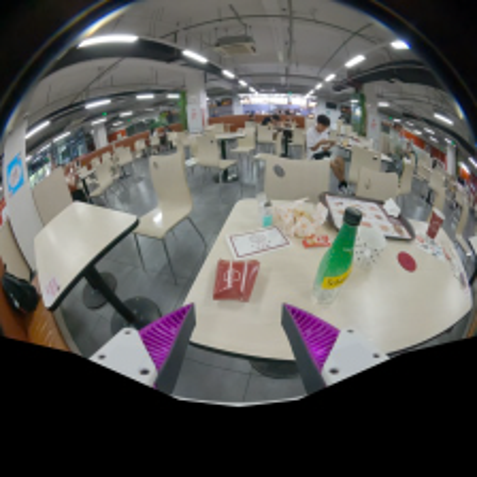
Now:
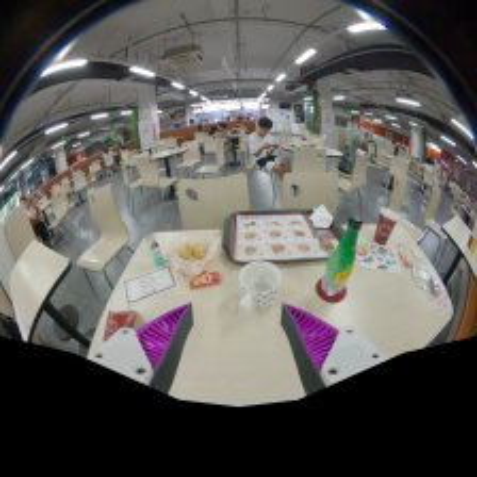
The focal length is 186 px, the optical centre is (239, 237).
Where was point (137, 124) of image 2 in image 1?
[185, 108]
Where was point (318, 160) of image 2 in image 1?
[372, 162]
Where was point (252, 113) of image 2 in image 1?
[299, 109]
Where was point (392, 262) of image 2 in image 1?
[440, 253]
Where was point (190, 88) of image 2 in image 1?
[239, 78]
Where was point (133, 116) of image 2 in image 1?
[180, 99]
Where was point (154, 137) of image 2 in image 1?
[202, 122]
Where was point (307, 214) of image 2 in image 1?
[380, 203]
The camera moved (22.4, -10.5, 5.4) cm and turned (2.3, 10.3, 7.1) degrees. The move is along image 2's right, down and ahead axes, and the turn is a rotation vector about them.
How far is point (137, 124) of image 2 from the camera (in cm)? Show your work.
Same point in image 1: (185, 108)
Lens distortion: too large to triangulate
Depth ≈ 524.5 cm
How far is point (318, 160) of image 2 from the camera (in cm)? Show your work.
Same point in image 1: (372, 162)
Lens distortion: too large to triangulate
Depth ≈ 163.3 cm
